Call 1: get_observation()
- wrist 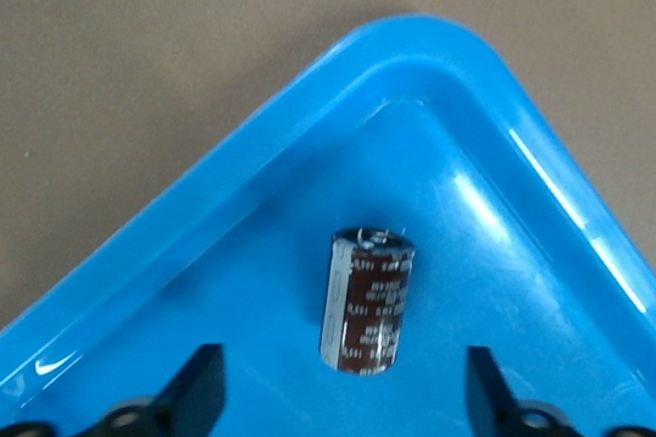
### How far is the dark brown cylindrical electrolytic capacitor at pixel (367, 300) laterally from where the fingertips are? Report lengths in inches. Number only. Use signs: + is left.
-0.3

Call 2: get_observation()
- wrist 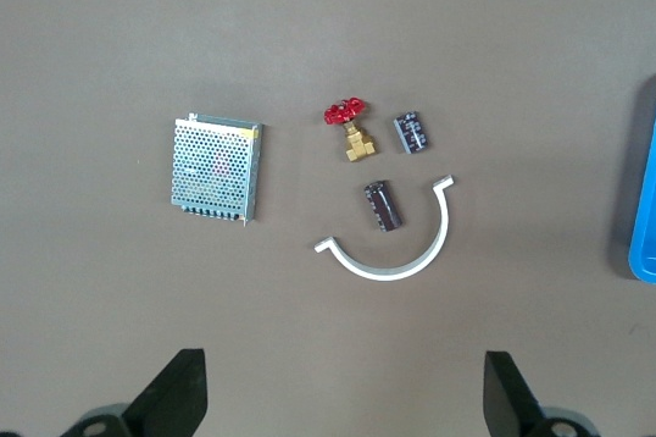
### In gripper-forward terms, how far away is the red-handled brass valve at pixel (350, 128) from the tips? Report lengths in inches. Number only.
16.8

